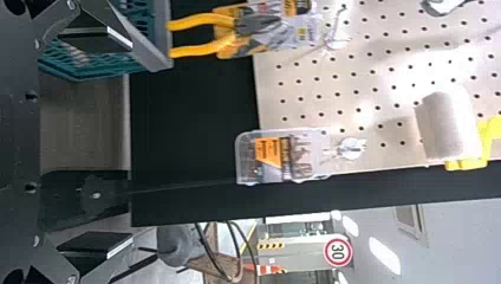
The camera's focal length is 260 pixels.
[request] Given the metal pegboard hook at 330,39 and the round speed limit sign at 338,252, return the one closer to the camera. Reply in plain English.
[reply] Looks like the metal pegboard hook.
